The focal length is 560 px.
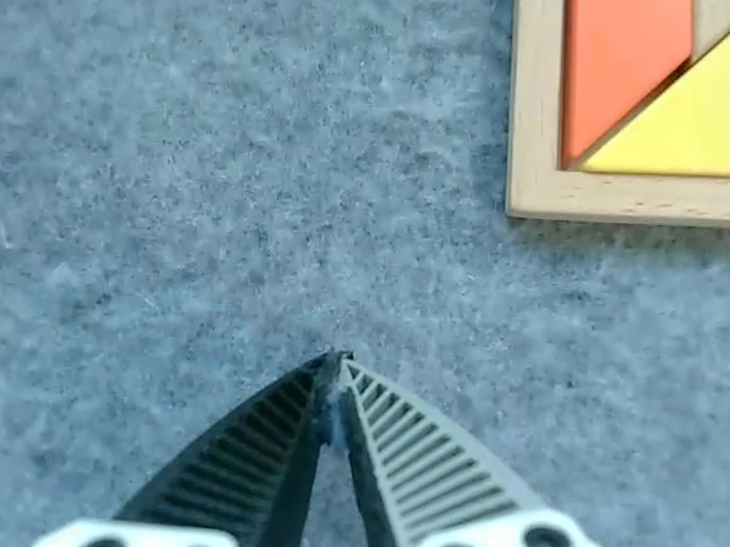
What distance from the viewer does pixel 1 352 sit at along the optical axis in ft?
0.465

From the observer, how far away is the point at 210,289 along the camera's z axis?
13.9 cm

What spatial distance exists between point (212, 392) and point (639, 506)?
0.100 m

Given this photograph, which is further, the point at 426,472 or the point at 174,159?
the point at 174,159

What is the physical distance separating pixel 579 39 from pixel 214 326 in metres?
0.106

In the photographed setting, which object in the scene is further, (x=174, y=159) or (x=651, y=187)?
(x=174, y=159)

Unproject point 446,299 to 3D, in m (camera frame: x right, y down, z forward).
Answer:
(0.019, 0.006, 0.132)

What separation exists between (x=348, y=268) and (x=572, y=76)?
0.066 metres

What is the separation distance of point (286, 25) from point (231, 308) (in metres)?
0.071

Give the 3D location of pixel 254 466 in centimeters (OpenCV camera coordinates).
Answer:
(-1.8, 3.2, 9.3)

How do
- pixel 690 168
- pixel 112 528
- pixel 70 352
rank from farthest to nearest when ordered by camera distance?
1. pixel 70 352
2. pixel 690 168
3. pixel 112 528

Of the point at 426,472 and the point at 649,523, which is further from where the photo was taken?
the point at 649,523

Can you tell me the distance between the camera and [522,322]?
0.427ft

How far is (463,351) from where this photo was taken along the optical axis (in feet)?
0.429

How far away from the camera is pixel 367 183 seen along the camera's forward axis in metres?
0.137

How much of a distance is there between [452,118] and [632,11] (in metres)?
0.044

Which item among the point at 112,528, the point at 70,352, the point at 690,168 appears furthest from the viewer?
the point at 70,352

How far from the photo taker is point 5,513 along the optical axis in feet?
0.454

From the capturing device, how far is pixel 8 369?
0.463 feet

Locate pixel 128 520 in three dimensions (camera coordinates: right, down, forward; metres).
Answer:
(-0.033, 0.034, 0.079)

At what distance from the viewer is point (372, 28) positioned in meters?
0.141

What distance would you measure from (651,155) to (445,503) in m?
0.085

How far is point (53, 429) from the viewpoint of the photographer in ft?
0.454
